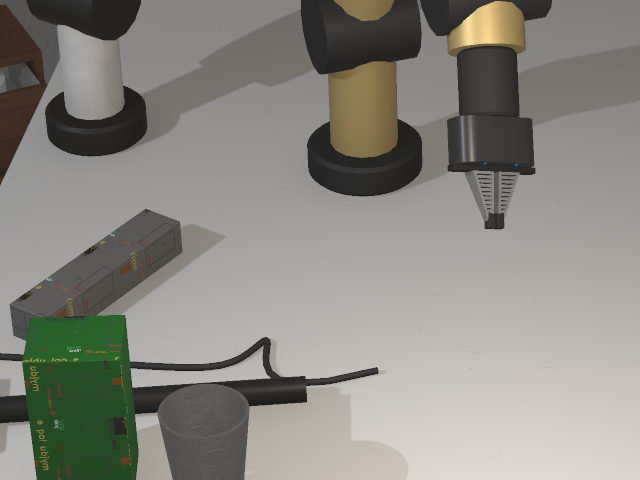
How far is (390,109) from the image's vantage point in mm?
2620

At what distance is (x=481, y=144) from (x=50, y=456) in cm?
48.2

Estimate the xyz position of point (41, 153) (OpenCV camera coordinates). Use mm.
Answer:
(-308, -96, 2737)

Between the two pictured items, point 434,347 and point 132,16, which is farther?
point 132,16

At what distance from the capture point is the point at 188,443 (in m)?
2.118

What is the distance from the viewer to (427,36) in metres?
2.934

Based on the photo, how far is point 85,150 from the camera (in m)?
2.719

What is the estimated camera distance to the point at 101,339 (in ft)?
7.072

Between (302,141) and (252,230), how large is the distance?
0.616 feet

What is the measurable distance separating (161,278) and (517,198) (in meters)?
0.394

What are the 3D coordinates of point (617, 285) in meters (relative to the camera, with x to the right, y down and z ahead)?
(0.298, 0.046, 2.475)

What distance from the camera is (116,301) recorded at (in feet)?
8.149

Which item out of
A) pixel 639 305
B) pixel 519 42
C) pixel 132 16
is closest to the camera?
pixel 519 42

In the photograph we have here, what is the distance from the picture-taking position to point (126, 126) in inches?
107.04

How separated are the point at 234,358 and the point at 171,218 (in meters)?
0.219

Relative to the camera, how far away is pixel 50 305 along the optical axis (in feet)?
7.913

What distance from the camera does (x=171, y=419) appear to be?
7.124 ft

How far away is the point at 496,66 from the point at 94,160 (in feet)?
2.002

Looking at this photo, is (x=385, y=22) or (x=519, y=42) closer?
(x=519, y=42)

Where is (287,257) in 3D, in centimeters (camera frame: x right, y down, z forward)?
(-3.3, 1.8, 254.0)

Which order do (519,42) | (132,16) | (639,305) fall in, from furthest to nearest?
(132,16) → (639,305) → (519,42)

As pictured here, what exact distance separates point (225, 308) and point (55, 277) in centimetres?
17.1
